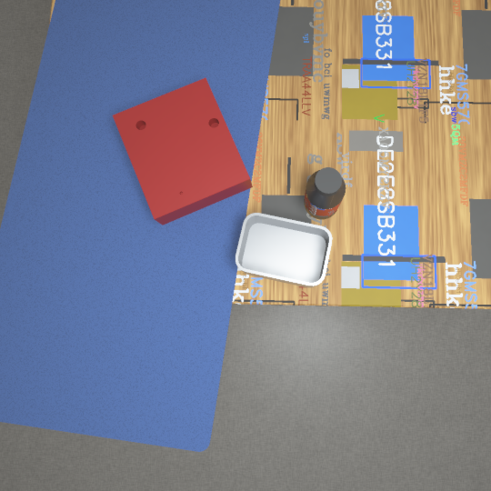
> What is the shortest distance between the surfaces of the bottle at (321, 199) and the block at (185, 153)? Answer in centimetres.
7.1 centimeters
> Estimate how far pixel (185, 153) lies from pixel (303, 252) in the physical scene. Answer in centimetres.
19.7 centimeters
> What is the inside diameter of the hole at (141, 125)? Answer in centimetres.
1.3 centimeters
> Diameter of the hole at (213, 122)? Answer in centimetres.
1.3 centimeters
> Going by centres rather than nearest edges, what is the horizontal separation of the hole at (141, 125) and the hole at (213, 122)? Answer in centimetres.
9.3 centimeters
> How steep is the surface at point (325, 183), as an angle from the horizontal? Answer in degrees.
0°
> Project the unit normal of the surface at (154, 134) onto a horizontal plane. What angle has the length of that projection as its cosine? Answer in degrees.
90°
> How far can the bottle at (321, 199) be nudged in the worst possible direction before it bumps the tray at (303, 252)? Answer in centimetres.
1.8 centimeters
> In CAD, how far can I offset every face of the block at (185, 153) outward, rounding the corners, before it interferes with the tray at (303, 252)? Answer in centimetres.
4.4 centimeters
